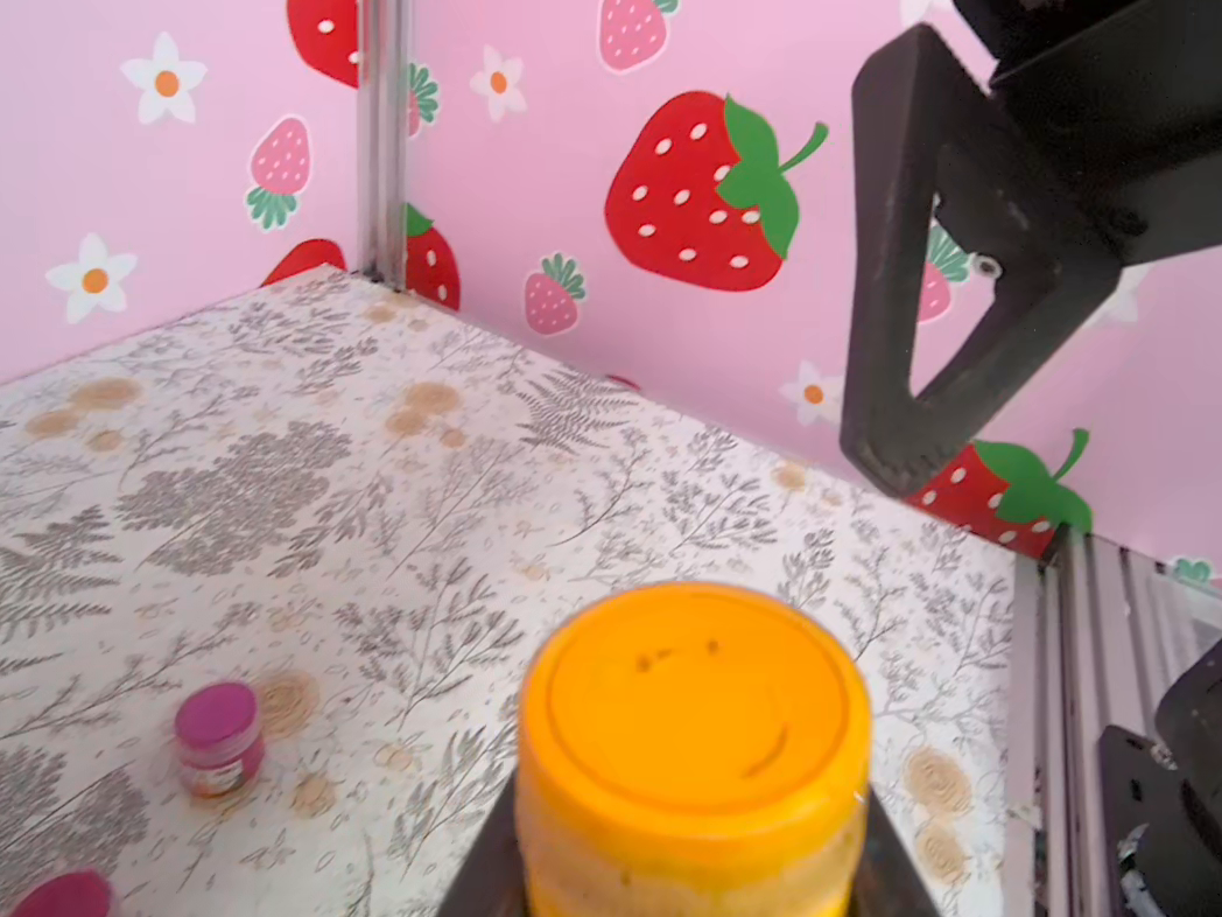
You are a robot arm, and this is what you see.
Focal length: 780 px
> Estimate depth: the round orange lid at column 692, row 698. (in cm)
7.0
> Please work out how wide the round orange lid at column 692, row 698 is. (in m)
0.030
